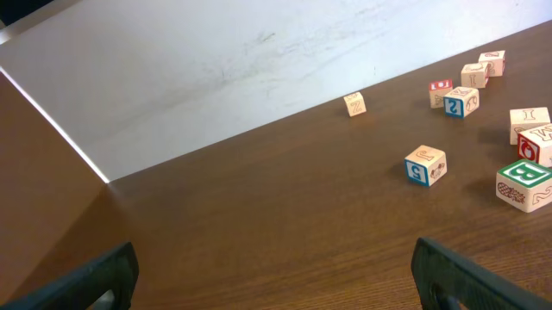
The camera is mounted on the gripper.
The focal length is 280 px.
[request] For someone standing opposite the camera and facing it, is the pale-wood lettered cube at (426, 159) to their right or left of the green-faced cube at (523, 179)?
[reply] right
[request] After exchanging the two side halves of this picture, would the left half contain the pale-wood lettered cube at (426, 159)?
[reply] yes
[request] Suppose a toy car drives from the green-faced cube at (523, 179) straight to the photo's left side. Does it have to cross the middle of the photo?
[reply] yes
